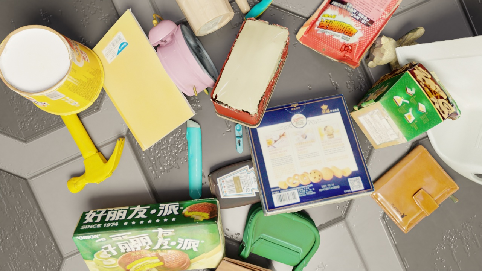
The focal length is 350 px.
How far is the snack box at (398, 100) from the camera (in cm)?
57.4
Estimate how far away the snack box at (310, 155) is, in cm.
59.4
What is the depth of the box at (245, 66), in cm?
57.8
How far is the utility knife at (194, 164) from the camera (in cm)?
64.6
